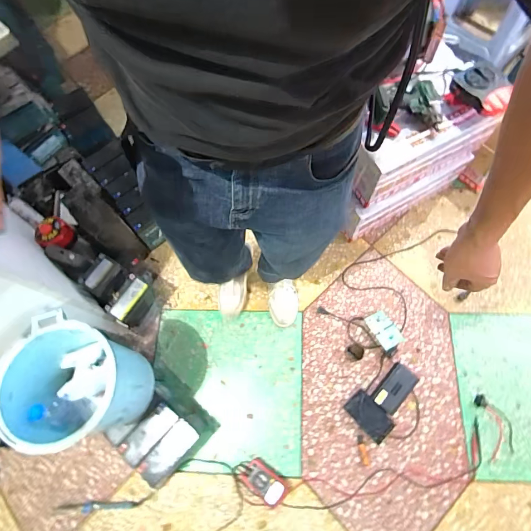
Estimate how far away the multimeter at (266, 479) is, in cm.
104.8
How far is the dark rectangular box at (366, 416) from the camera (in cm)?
111.0
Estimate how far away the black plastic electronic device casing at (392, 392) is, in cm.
112.0
